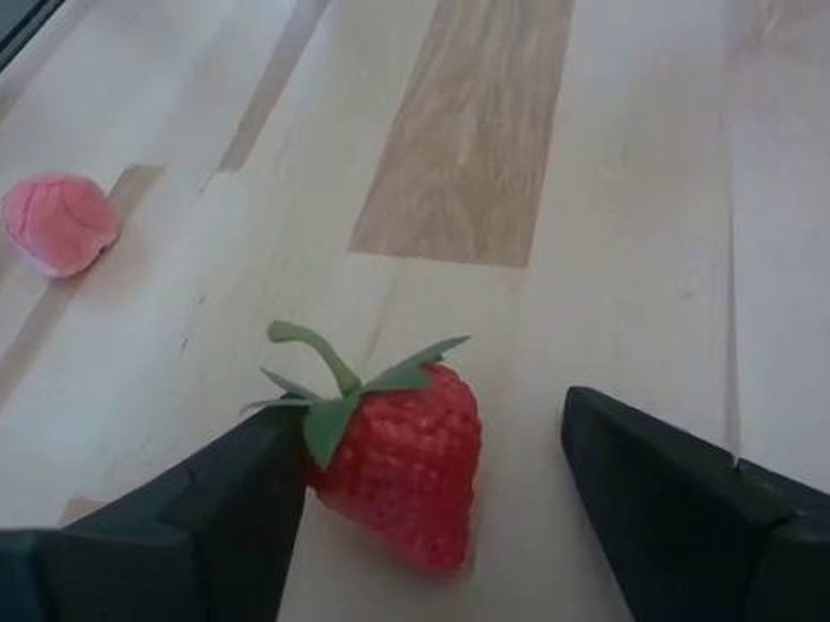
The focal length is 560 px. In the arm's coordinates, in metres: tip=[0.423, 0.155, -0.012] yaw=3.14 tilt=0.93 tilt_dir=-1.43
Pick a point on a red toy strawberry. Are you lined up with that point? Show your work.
Red toy strawberry: at (389, 434)
Going straight down, the gripper lands at: (440, 408)
Error right in the picture ≈ -0.007 m
Error up in the picture ≈ -0.010 m
Picture right, in the arm's axes = (cos(yaw), sin(yaw)) = (cos(3.14), sin(3.14)) = (-1.000, 0.002)
Picture up, in the arm's axes = (-sin(yaw), cos(yaw)) = (-0.002, -1.000)
Move = error right · picture right + error up · picture up = -0.007 · (-1.000, 0.002) + (-0.010) · (-0.002, -1.000) = (0.007, 0.010) m
Target = tip + move = (0.423, 0.155) + (0.007, 0.010) = (0.430, 0.165) m
Length of the move = √(0.007² + 0.010²) = 0.012 m
Lined up (within 0.02 m)? 0.012 < 0.02, so yes
